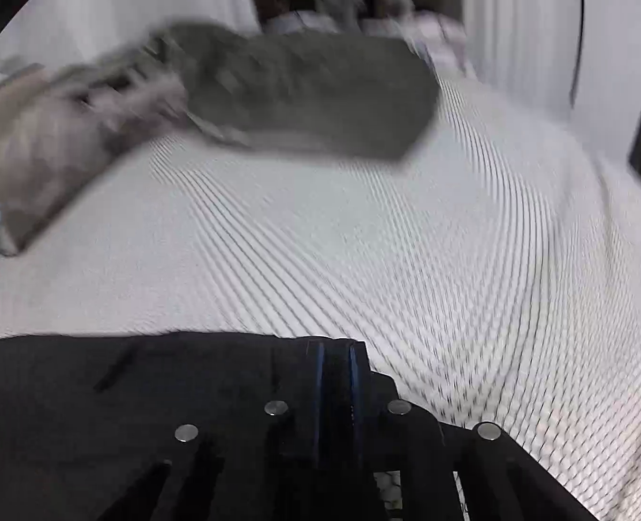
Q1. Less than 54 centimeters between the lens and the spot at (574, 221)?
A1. yep

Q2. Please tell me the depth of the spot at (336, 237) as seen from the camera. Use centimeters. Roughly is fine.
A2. That's 26 centimeters.

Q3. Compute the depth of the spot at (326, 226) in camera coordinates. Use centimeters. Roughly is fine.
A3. It's roughly 27 centimeters from the lens.

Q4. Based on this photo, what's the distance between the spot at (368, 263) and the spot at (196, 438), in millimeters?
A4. I'd say 190 millimeters.

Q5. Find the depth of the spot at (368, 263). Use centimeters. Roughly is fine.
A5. Around 23 centimeters.

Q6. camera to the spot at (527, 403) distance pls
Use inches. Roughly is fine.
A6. It's roughly 5 inches from the lens.

